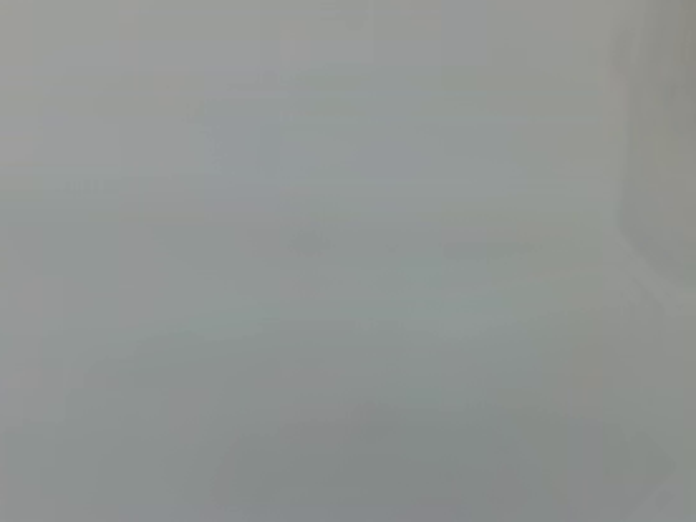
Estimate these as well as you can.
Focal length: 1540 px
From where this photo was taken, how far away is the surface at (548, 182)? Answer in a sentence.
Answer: The surface at (548, 182) sits about 55.3cm away.
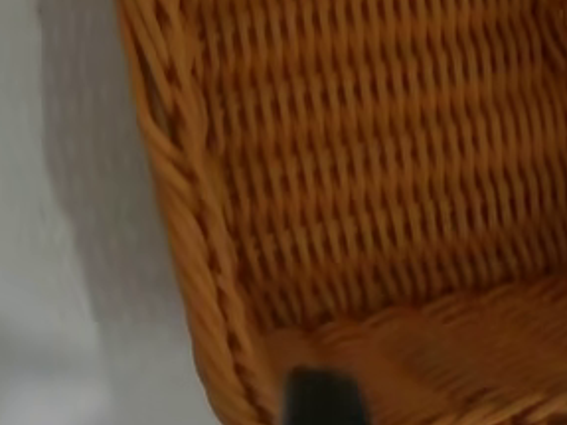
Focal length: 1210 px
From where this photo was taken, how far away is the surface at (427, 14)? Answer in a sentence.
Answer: The surface at (427, 14) sits about 39.8cm away.
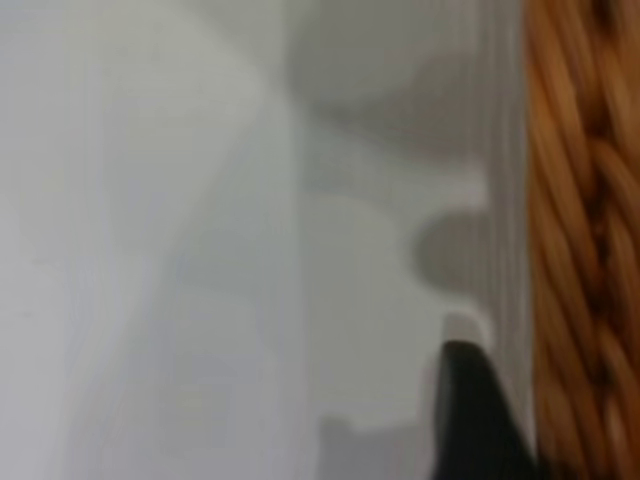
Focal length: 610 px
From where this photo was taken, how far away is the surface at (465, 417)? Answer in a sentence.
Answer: The surface at (465, 417) sits about 9.6cm away.
